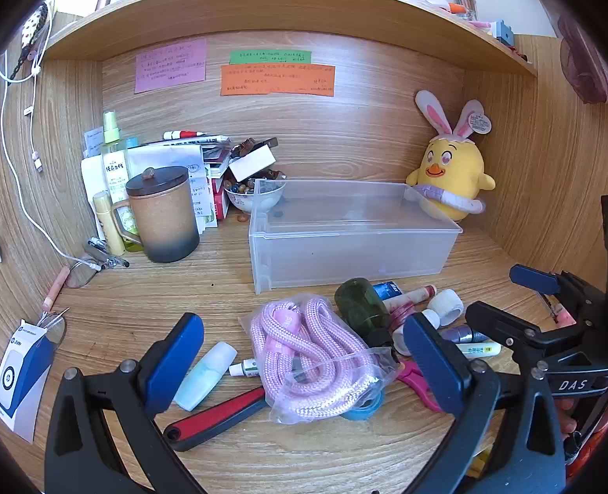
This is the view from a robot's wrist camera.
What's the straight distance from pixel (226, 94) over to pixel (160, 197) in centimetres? About 24.8 centimetres
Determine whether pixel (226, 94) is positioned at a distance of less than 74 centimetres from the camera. Yes
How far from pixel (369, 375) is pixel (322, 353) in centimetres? About 3.8 centimetres
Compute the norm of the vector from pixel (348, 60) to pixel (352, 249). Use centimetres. About 37.2 centimetres
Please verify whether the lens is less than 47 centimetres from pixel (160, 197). Yes
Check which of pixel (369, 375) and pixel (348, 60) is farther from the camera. Pixel (348, 60)
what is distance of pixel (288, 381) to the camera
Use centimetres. About 13.5 centimetres
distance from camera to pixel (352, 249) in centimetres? About 24.9 centimetres
